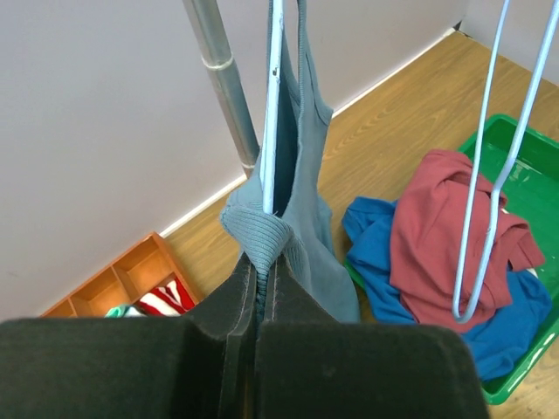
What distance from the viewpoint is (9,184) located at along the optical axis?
403 millimetres

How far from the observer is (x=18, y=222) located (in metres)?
0.44

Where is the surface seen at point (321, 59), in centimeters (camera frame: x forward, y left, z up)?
(56.8, -6.7, 25.7)

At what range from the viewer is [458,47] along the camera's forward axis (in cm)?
70.6

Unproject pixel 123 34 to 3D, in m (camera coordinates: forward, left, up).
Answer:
(0.365, 0.171, 0.194)

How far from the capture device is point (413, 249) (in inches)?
17.17

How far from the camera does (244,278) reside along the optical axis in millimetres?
107

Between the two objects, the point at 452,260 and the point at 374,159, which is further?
the point at 374,159

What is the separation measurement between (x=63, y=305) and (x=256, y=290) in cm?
59.6

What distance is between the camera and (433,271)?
1.423 ft

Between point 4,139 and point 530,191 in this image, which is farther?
point 530,191

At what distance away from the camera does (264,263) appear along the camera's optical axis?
118mm

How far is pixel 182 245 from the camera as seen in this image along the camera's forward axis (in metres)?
0.62

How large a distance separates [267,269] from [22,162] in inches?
16.32

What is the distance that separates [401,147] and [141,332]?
64.9cm

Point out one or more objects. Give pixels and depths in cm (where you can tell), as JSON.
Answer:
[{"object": "grey upright pole", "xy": [224, 88], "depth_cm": 25.5}, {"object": "spare light-blue wire hanger", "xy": [497, 189]}]

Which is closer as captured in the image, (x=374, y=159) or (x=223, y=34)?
(x=223, y=34)

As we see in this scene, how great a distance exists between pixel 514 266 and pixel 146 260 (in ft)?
1.89
